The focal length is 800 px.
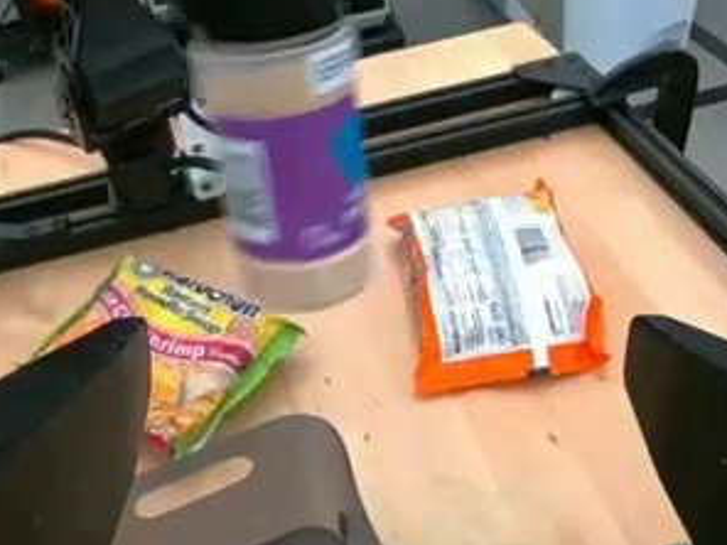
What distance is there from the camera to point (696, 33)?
2.419m

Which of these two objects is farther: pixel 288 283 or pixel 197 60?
pixel 288 283

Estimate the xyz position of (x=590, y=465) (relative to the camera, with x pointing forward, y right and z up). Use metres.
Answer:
(0.436, 0.118, -0.101)

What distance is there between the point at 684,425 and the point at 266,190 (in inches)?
6.31

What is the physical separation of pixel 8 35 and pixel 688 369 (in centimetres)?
287.9

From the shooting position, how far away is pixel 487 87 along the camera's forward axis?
2.208 feet

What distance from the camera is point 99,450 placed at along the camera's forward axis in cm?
8.8

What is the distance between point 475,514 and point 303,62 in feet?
0.928

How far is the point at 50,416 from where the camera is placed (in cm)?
7.5

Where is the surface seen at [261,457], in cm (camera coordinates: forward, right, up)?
(38.0, -4.9, -8.7)

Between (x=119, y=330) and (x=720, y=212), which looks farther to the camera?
(x=720, y=212)

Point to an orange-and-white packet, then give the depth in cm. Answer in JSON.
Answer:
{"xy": [504, 286], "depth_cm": 49.2}

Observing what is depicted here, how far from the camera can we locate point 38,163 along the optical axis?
67.3 cm

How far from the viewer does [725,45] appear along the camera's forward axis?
7.738 feet

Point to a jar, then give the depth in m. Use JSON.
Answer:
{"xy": [293, 168], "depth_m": 0.232}

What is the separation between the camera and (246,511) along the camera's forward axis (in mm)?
397

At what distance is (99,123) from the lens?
1.690ft

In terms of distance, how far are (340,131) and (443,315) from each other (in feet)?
0.871

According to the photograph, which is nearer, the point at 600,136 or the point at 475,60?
the point at 600,136
